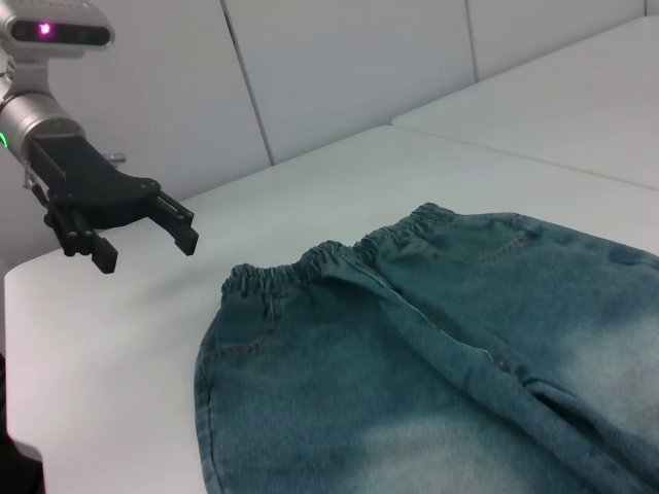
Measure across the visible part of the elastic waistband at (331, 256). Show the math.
Real span ≈ 24.7 cm
Opposite edges: (222, 292), (456, 215)
Span in pixels = sqrt((456 - 222)^2 + (292 - 215)^2) = 246 px
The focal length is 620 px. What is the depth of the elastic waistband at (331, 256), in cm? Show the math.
Distance from the camera = focal length * real span / span in pixels = 620 * 24.7 / 246 = 62.3 cm
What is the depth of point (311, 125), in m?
0.980
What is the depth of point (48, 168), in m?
0.515
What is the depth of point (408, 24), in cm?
100.1
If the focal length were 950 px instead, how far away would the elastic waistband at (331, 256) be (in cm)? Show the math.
Distance from the camera = focal length * real span / span in pixels = 950 * 24.7 / 246 = 95.4 cm
